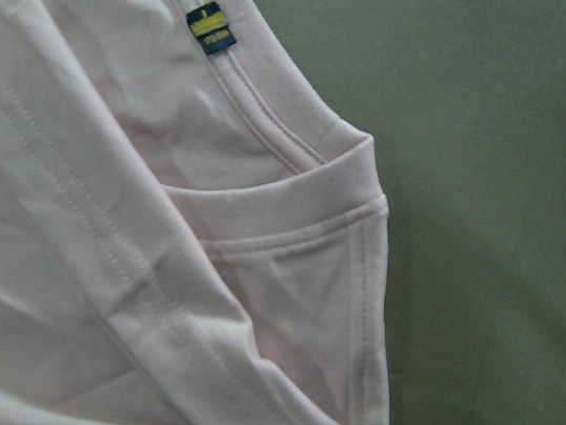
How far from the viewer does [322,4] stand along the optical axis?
16.1 centimetres

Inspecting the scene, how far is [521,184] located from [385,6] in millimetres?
74

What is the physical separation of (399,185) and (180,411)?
0.099 metres

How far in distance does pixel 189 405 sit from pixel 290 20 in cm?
12.9

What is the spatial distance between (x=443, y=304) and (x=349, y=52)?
8.7 centimetres

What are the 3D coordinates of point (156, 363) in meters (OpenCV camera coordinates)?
(-0.040, 0.048, 0.155)

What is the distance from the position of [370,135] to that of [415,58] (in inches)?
1.19

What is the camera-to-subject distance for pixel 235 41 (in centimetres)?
16.0

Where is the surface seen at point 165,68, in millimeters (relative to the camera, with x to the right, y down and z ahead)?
(-39, -48, 162)

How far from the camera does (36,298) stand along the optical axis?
159 mm

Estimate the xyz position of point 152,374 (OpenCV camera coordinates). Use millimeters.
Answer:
(-41, 51, 155)

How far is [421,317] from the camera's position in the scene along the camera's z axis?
0.152 m

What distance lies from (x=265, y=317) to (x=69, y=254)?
0.067m

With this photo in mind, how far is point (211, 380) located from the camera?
0.153 m

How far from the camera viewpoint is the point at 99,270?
15.8 cm

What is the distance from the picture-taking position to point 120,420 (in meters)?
0.156

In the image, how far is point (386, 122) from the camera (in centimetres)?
15.7

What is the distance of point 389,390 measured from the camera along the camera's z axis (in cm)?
15.1
